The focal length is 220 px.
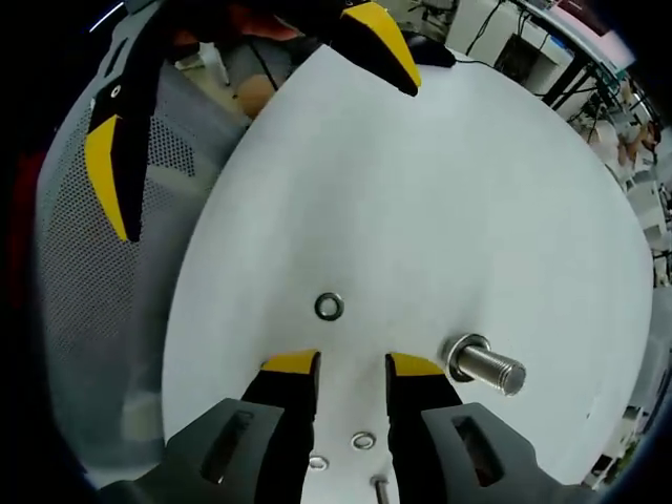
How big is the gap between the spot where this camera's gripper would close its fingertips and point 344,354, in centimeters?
1.8

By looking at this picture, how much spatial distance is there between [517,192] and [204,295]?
11.53 inches

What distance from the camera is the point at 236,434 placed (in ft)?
0.145

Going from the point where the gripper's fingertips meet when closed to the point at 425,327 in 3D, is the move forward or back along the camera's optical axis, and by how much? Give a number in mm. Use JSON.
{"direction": "forward", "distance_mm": 19}

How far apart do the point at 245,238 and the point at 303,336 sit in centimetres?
8.4

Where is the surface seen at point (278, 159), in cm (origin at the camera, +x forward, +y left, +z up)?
(16.7, 5.4, 8.2)

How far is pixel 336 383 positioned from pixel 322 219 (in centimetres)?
11.7

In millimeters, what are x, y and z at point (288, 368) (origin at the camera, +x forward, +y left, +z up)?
(85, 24, -47)

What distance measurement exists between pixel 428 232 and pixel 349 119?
12.2 centimetres

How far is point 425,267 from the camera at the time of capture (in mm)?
151

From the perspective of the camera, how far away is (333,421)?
0.438ft

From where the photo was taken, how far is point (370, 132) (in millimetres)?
170

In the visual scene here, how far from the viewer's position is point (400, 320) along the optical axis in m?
0.145

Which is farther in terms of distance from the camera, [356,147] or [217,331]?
[356,147]

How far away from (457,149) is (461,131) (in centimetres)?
2.8

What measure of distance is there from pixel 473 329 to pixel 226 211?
21.5 centimetres

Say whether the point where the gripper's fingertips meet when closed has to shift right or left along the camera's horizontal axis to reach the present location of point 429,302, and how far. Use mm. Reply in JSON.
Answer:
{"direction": "right", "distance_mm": 57}

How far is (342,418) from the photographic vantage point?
134 millimetres

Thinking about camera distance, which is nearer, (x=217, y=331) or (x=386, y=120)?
(x=217, y=331)

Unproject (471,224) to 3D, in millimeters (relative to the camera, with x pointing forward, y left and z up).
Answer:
(156, -102, 26)

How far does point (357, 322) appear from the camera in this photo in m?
0.146

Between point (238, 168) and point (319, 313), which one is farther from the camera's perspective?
point (238, 168)

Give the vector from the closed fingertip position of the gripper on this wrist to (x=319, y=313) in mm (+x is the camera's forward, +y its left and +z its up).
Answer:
(21, 20, 24)

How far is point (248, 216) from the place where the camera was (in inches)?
6.29

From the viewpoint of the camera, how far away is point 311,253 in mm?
154
